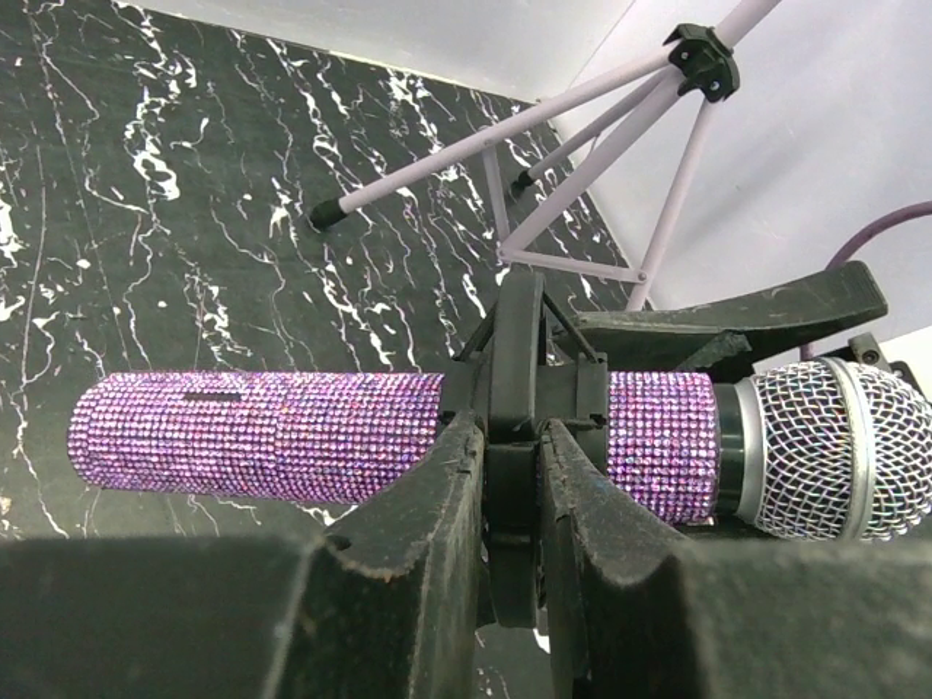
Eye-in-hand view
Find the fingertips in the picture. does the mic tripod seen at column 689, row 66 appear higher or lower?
The mic tripod seen at column 689, row 66 is higher in the picture.
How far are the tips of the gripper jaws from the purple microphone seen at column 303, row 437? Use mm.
I estimate 54 millimeters.
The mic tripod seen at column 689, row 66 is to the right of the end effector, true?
Yes.
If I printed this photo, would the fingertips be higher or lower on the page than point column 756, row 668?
In the photo, the fingertips appear higher than point column 756, row 668.
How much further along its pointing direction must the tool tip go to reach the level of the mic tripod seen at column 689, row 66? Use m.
Around 0.358 meters to go.
